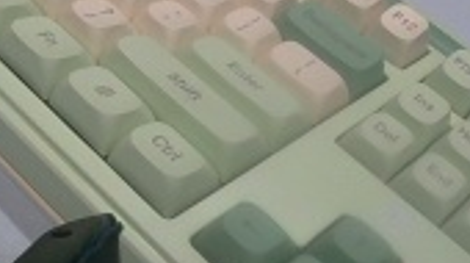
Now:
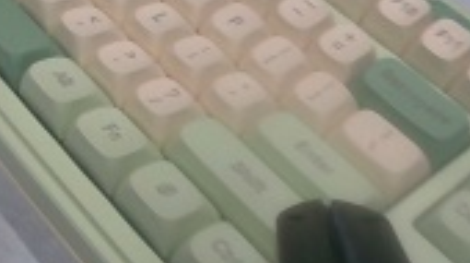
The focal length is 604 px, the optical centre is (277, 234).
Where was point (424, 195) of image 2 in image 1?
[345, 116]
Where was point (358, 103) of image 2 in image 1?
[282, 36]
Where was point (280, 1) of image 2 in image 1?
out of view
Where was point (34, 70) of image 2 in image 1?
out of view
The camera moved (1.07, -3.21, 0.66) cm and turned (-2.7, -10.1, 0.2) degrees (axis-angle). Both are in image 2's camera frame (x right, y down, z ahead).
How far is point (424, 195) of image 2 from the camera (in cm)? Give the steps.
Same point in image 1: (345, 116)
Lens distortion: small
With the camera's turn undone = (345, 116) rotated by (2.7, 10.1, -0.2) degrees = (457, 81)
Parallax in y = 81 - 195 = -114 px
Pixels from centre = 81 - 234 = -153 px
Depth = (focal length · move down - pixels from centre · move ahead) / parallax = (604 · (-3.21) - (-153) · 0.66) / (-114) = (-1938.84 - (-100.98)) / (-114) = -1837.86 / (-114) = 16.1 cm
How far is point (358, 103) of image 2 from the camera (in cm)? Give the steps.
Same point in image 1: (282, 36)
Lens distortion: small
With the camera's turn undone = (282, 36) rotated by (2.7, 10.1, -0.2) degrees = (390, 0)
Parallax in y = 0 - 103 = -103 px
Pixels from centre = 0 - 234 = -234 px
Depth = (focal length · move down - pixels from centre · move ahead) / parallax = (604 · (-3.21) - (-234) · 0.66) / (-103) = (-1938.84 - (-154.44)) / (-103) = -1784.4 / (-103) = 17.3 cm
